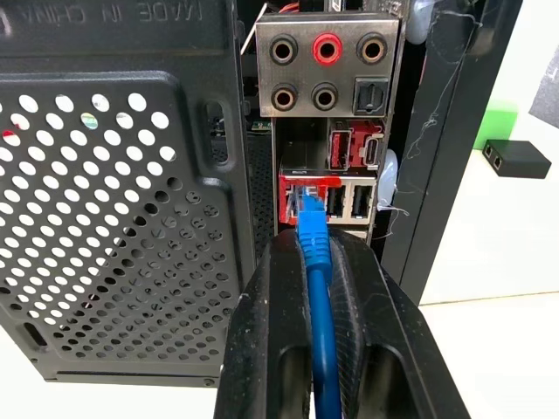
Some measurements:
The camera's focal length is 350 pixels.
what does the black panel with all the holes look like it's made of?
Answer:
it looks like black painted metal.
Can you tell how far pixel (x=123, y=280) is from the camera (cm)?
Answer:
Pixel (x=123, y=280) sits about 14.3 centimetres away.
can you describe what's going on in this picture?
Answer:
a dark two-fingered gripper is holding a blue cable up to the port panel on the back of what looks like a desktop computer. the case is black with a perforated panel on the left, and there are round audio jacks at the top of the port area. off to the right, a small black box and something green sit on a white surface.
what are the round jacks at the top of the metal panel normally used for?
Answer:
they're normally for plugging in audio gear like speakers, headphones or a mic.
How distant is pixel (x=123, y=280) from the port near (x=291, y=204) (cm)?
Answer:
It comes to 7.8 centimetres.
